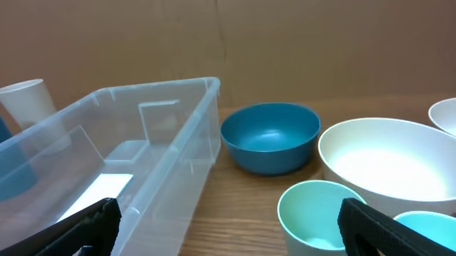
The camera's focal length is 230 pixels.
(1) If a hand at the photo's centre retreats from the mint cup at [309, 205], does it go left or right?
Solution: Left
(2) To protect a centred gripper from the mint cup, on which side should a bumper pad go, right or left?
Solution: Right
